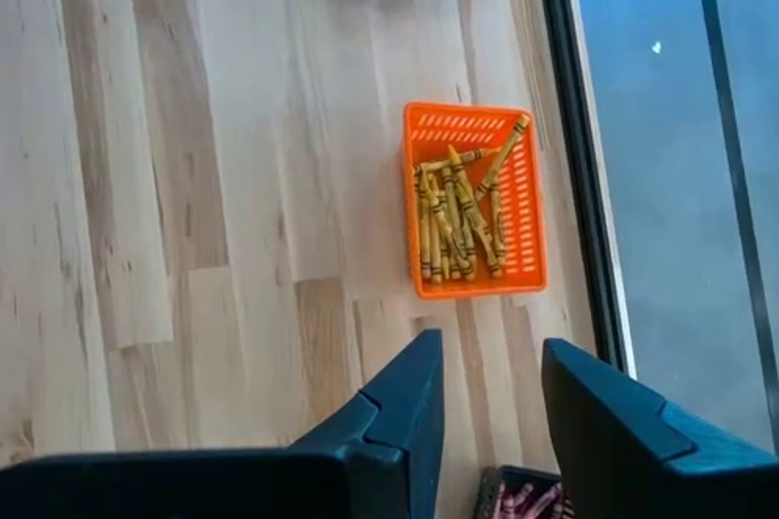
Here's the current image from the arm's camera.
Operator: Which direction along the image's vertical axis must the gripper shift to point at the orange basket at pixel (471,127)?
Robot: up
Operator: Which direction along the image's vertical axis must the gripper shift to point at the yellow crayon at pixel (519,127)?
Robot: up
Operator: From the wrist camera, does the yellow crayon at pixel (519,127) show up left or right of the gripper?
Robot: right
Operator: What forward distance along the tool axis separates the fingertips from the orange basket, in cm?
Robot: 34.7
